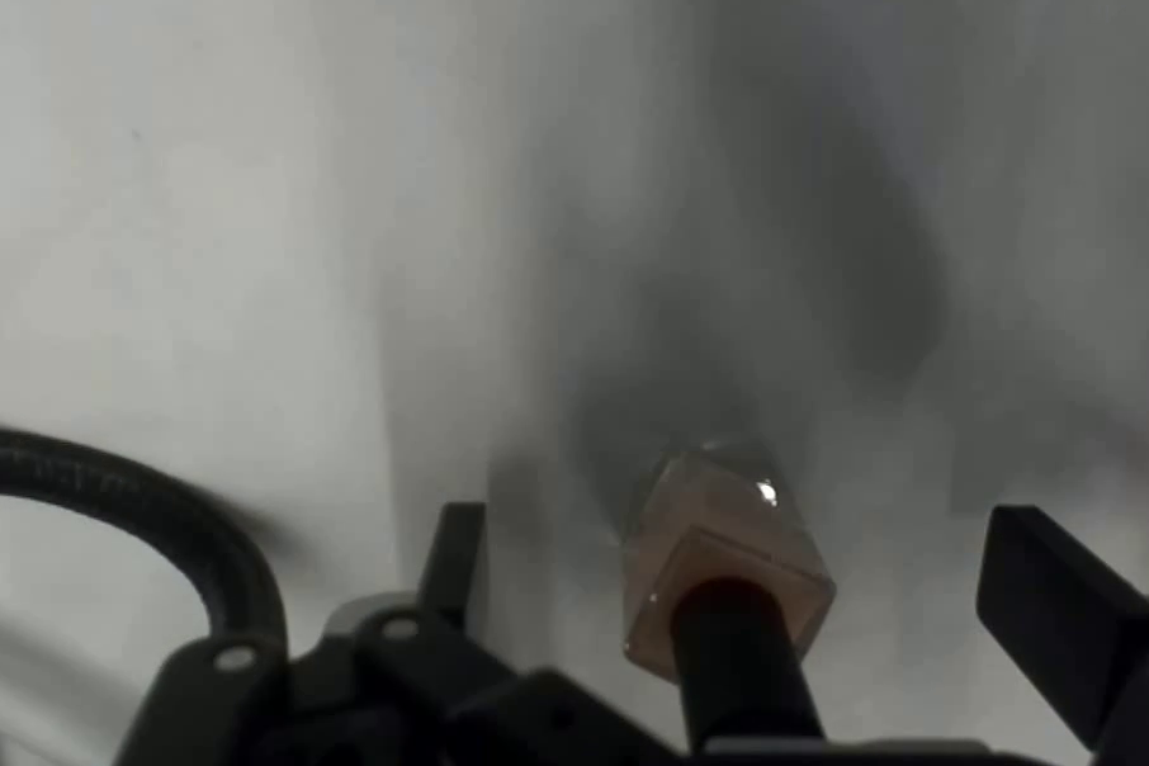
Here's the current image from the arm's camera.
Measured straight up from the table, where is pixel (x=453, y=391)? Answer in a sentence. Pixel (x=453, y=391) is 0.0 inches above the table.
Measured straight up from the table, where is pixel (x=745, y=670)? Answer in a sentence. Relative to the table, the height of pixel (x=745, y=670) is 2.6 inches.
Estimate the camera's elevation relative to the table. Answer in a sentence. The camera is 7.0 inches above the table.
